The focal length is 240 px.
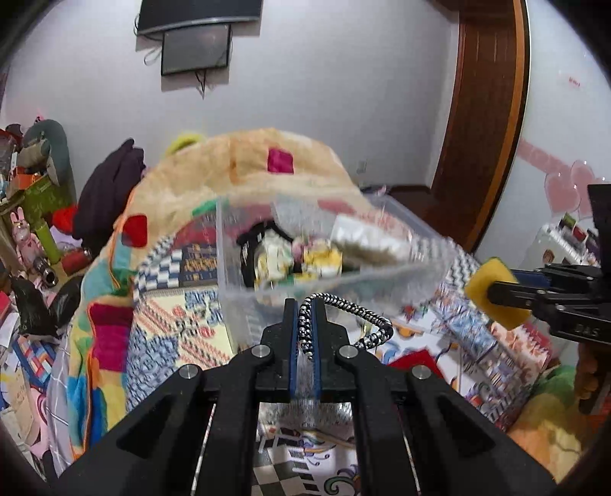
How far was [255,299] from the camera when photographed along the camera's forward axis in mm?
156

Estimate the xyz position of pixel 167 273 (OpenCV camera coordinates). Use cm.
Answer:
(-17.2, 3.4, 25.5)

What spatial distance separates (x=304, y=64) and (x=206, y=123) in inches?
28.73

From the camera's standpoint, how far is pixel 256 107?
1258 mm

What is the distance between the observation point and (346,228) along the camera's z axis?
0.835ft

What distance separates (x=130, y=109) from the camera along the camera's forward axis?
3.053 ft

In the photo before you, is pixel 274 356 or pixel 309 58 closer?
pixel 274 356

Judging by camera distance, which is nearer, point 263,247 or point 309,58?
point 263,247

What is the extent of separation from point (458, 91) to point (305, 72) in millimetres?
1449

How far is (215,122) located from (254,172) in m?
0.893

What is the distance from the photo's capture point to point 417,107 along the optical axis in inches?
62.99

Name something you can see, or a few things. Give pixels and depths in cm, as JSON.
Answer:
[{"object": "bin", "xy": [229, 290], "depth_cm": 15.2}, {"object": "floral scrunchie", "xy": [323, 259], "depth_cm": 21.9}, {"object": "wooden door", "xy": [485, 126], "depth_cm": 131.9}]

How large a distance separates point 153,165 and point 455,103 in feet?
8.252

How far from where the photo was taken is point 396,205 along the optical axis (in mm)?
333

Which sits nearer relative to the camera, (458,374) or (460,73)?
(458,374)

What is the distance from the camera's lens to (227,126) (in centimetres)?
127.4

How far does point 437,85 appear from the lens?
4.927ft

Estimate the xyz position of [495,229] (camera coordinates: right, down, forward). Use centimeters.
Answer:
(107.5, -9.7, 100.5)
